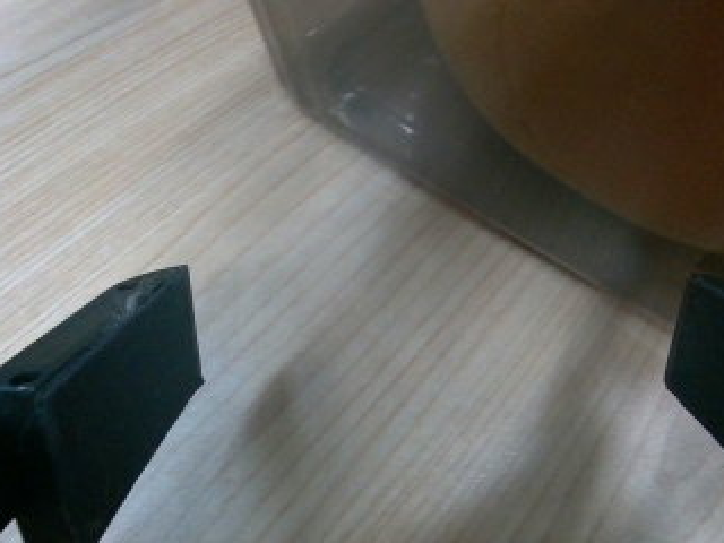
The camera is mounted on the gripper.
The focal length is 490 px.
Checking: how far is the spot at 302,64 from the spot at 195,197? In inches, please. Approx. 2.2 in.
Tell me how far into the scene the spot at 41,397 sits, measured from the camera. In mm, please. Approx. 57 mm.
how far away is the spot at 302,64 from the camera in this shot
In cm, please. Approx. 15.8 cm.
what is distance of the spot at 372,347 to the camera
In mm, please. Approx. 118 mm.
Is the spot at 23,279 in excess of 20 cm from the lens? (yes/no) No.
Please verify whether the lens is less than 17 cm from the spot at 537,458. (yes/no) Yes.
